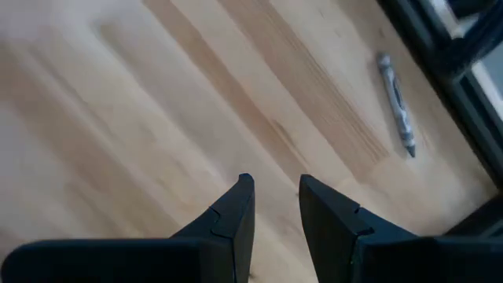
From the hand's current position, the lone grey crayon at pixel <396, 102> is to the right.
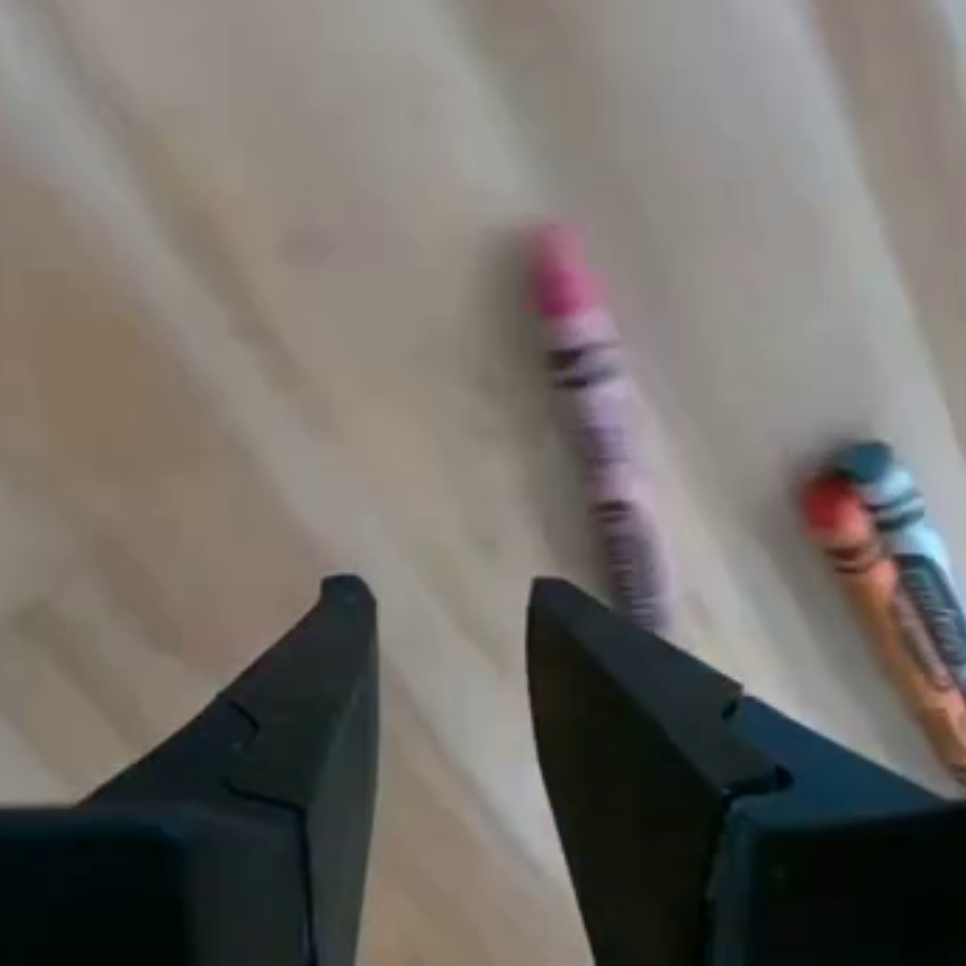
From the hand's current position, the pink crayon at pixel <593, 436> is to the right.
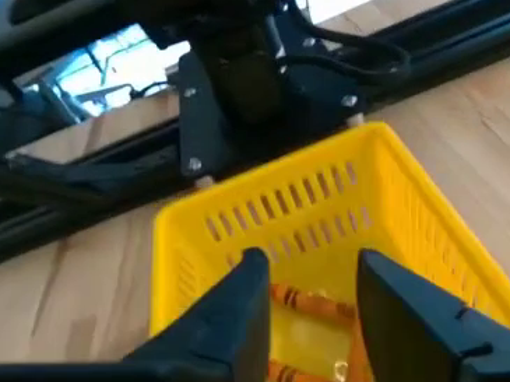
From the hand's current position, the yellow tray at pixel <408, 211> is to the right.
